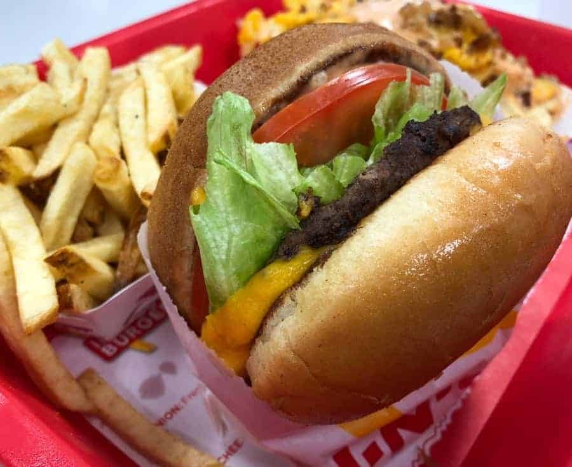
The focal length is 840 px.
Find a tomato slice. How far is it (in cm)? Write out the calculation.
Pixel: (333, 114)
Opposite edges: (256, 142), (414, 70)
Apparent size = √((414 − 256)² + (142 − 70)²) = 174 px
True size ≈ 5.1 cm
Distance from the camera = focal length × true size / apparent size = 840 × 5.1 / 174 = 24.6 cm
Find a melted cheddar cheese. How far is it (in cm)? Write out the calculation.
Pixel: (251, 308)
Opposite edges: (215, 350), (306, 247)
Apparent size = √((306 − 215)² + (350 − 247)²) = 137 px
True size ≈ 3.8 cm
Distance from the camera = focal length × true size / apparent size = 840 × 3.8 / 137 = 23.3 cm
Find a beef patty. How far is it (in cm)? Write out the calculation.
Pixel: (382, 178)
Opposite edges: (279, 256), (469, 109)
Apparent size = √((469 − 279)² + (256 − 109)²) = 240 px
True size ≈ 6.6 cm
Distance from the camera = focal length × true size / apparent size = 840 × 6.6 / 240 = 23.1 cm
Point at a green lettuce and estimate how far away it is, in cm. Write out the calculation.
Pixel: (279, 179)
Opposite edges: (195, 235), (503, 75)
Apparent size = √((503 − 195)² + (235 − 75)²) = 347 px
True size ≈ 9.6 cm
Distance from the camera = focal length × true size / apparent size = 840 × 9.6 / 347 = 23.2 cm
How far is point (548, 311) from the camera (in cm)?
32.8
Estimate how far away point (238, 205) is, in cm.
22.8
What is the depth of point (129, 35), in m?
0.429
